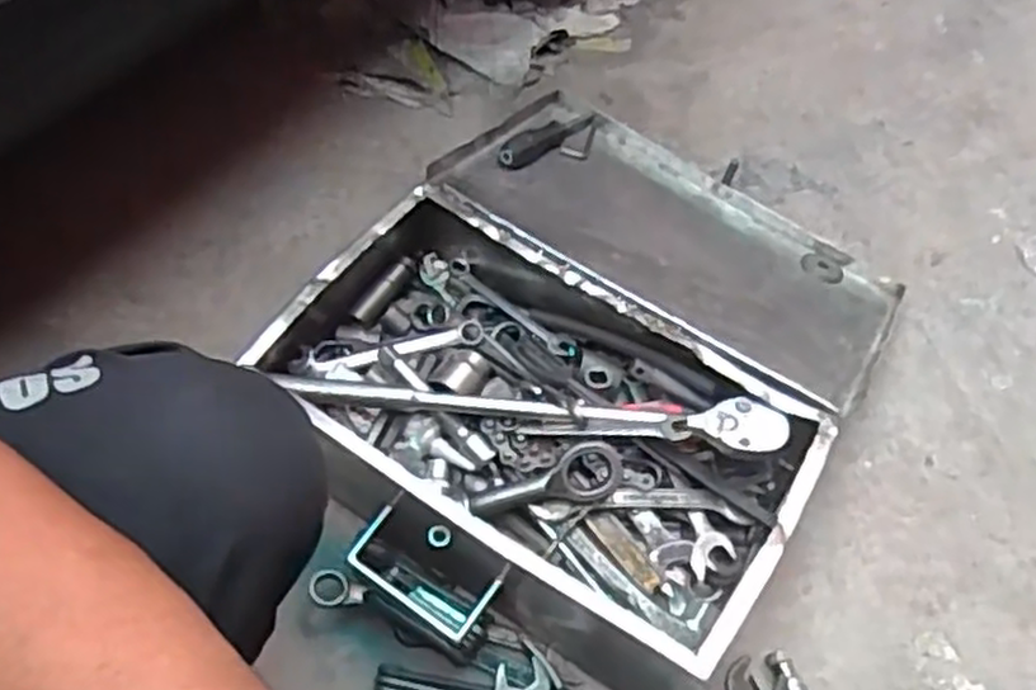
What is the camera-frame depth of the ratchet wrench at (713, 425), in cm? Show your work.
Opposite edges: (274, 375), (790, 432)
Physical size parallel to the image plane ≈ 39.4 cm
Apparent size = √((790 − 274)² + (432 − 375)²) = 519 px
Focal length ≈ 900 px
Distance = focal length × physical size / apparent size = 900 × 39.4 / 519 = 68.3 cm
